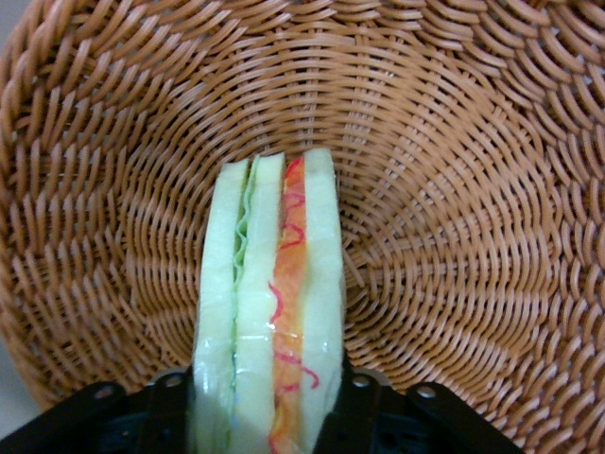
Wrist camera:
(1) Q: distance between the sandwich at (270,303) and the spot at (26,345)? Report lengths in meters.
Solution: 0.13
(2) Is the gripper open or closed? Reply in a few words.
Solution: Partly open, closed around an object
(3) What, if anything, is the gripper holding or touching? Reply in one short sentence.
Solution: The gripper is holding a wrapped sandwich.
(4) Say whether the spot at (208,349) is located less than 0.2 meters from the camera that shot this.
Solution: Yes
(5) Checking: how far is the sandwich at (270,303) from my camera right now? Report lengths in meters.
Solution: 0.12
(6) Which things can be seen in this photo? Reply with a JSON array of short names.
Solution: ["woven wicker basket", "wrapped sandwich", "black gripper"]
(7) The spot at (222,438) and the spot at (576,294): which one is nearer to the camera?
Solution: spot at (222,438)
